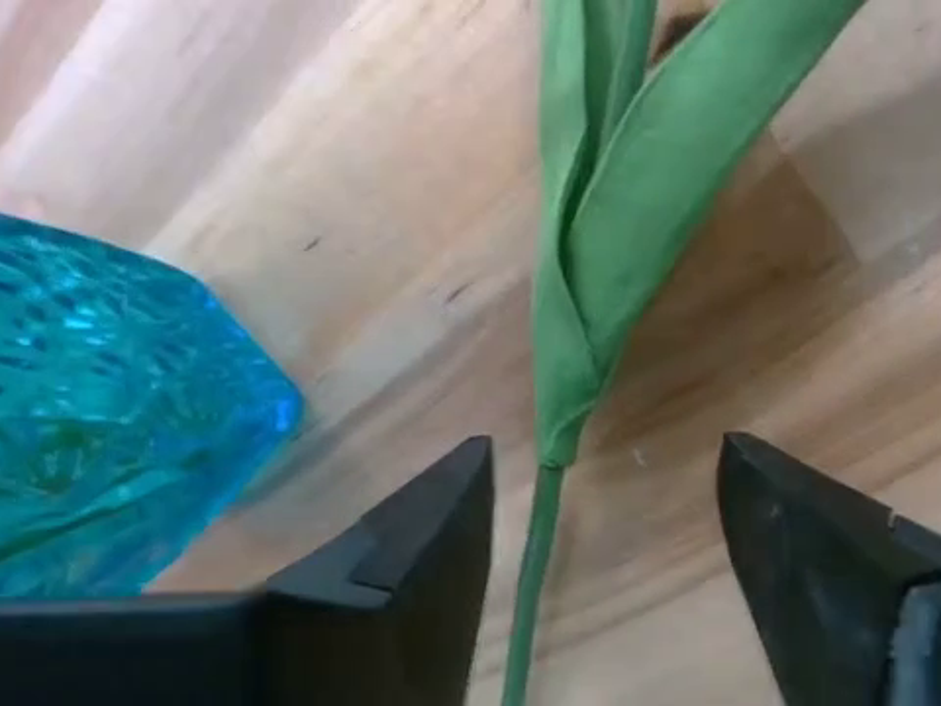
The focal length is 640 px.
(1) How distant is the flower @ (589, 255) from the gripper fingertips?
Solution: Approximately 4 cm.
